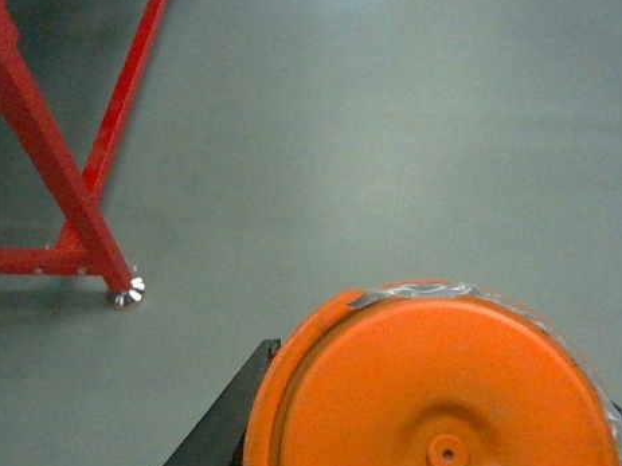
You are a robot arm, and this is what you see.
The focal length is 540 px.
Query: Tell me the distance from the viewpoint to the spot at pixel column 449, row 449. Answer in centimeters.
Result: 6.2
Query: Give the depth of the orange cap at column 442, row 425 relative to the camera. Answer in centimeters.
Result: 6.3
Query: What is the true 3D distance from the red conveyor legs at column 58, row 161 to the spot at pixel column 6, row 97 (centimeters)?
Result: 13.6
Query: Is the spot at pixel column 15, row 82 at a shallower depth than the red conveyor legs at column 58, row 161?
Result: yes
